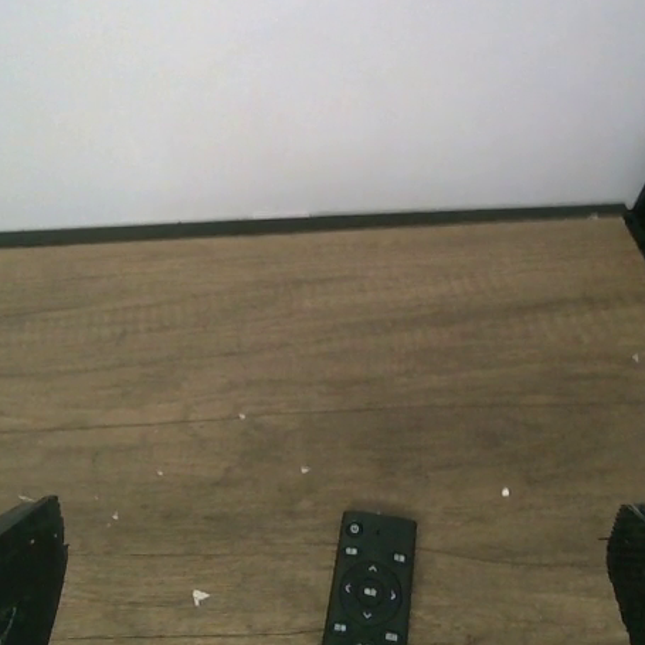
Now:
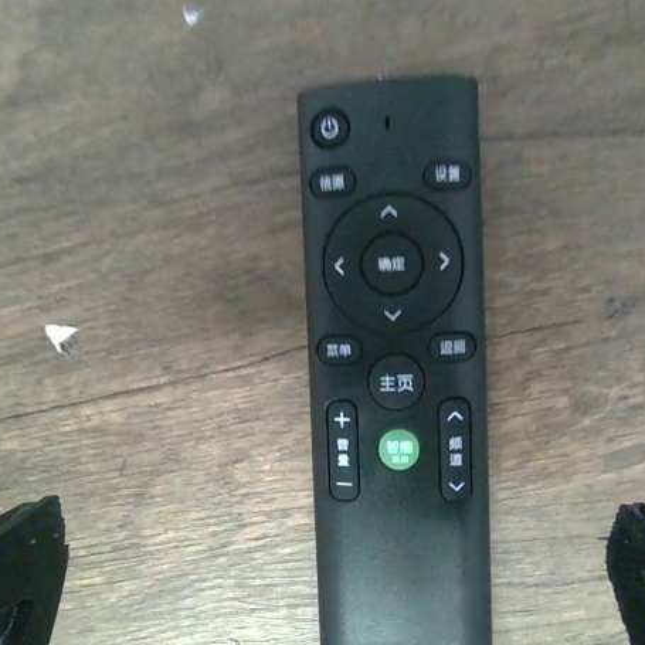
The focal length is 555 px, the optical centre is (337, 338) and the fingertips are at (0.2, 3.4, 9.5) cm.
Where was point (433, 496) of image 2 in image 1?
out of view
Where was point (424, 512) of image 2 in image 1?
out of view
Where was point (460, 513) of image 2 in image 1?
out of view
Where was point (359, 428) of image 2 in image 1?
out of view
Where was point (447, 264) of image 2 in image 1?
[394, 597]
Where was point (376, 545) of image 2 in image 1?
out of view
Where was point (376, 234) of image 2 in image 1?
[366, 577]
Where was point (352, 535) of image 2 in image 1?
out of view
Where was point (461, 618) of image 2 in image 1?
out of view
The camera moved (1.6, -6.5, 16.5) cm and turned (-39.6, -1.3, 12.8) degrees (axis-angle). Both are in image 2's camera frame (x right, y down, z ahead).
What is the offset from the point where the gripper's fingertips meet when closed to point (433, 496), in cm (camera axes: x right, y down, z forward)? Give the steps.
Same point in image 1: out of view, so can't triangulate
Depth by eye ≈ 11.9 cm
Right of the camera = (x − centre x) × depth / focal length = (433 − 337) × 11.9 / 555 = 2.1 cm
Down from the camera = (y − centre y) × depth / focal length = (496 − 338) × 11.9 / 555 = 3.4 cm
Offset = (right, down, depth) − fingertips = (2.1, 3.4, 11.9) − (0.2, 3.4, 9.5) = (1.9, 0.0, 2.4) cm
Between the fingers? no
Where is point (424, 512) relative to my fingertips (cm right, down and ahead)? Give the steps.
Same point in image 1: out of view, so can't triangulate
Depth by eye ≈ 11.9 cm
Right of the camera = (x − centre x) × depth / focal length = (424 − 337) × 11.9 / 555 = 1.9 cm
Down from the camera = (y − centre y) × depth / focal length = (512 − 338) × 11.9 / 555 = 3.7 cm
Offset = (right, down, depth) − fingertips = (1.9, 3.7, 11.9) − (0.2, 3.4, 9.5) = (1.7, 0.3, 2.4) cm
Between the fingers? no
